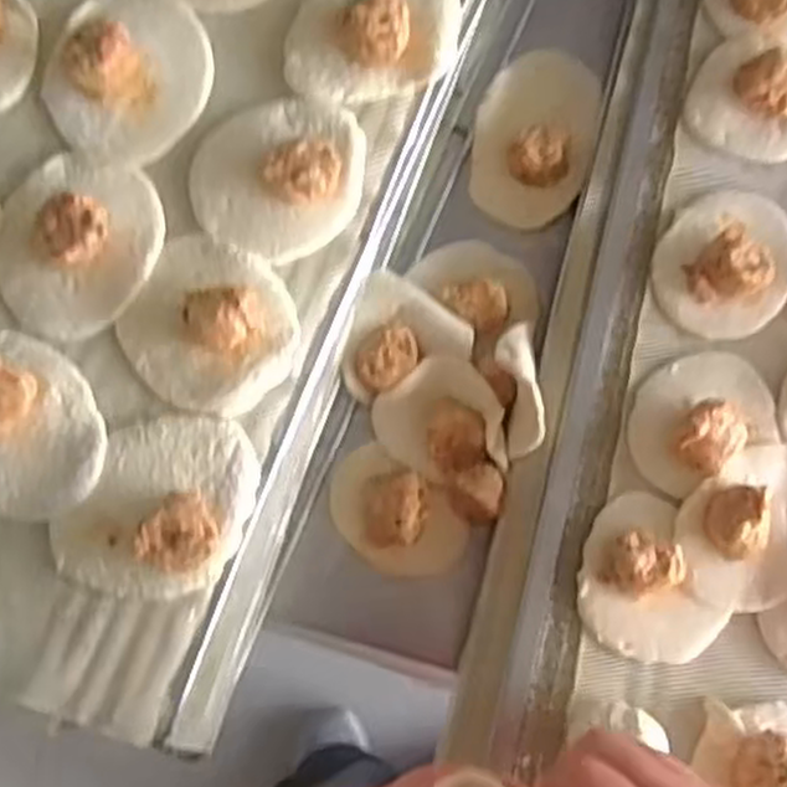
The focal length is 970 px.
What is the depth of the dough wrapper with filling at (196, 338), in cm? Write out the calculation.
Edges: (260, 260), (165, 406)
Actual size ~ 9.3 cm
Size in pixels = sqrt((260 - 165)**2 + (406 - 260)**2) = 174 px
Depth = focal length * actual size / size in pixels = 970 * 9.3 / 174 = 51.8 cm
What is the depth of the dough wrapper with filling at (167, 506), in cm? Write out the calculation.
Edges: (52, 521), (246, 520)
Actual size ~ 10.1 cm
Size in pixels = sqrt((246 - 52)**2 + (521 - 520)**2) = 194 px
Depth = focal length * actual size / size in pixels = 970 * 10.1 / 194 = 50.5 cm
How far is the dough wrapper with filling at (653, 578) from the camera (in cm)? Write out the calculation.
Edges: (648, 493), (648, 665)
Actual size ~ 10.0 cm
Size in pixels = 665 - 493 = 172 px
Depth = focal length * actual size / size in pixels = 970 * 10.0 / 172 = 56.4 cm
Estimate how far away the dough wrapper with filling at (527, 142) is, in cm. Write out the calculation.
Edges: (534, 50), (534, 232)
Actual size ~ 12.3 cm
Size in pixels = 232 - 50 = 182 px
Depth = focal length * actual size / size in pixels = 970 * 12.3 / 182 = 65.6 cm
